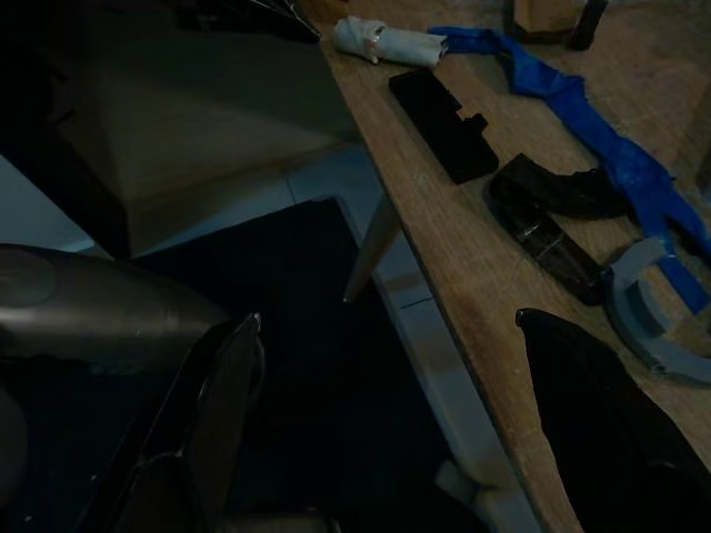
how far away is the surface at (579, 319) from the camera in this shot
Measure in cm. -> 21.7 cm.
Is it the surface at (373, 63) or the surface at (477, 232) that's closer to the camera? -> The surface at (477, 232).
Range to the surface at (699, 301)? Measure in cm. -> 21.7 cm.
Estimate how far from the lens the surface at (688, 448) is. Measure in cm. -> 6.3 cm.
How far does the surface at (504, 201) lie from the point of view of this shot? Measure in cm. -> 24.1 cm.
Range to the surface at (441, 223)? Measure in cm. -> 24.4 cm.
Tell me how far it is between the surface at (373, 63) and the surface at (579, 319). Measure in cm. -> 21.2 cm.
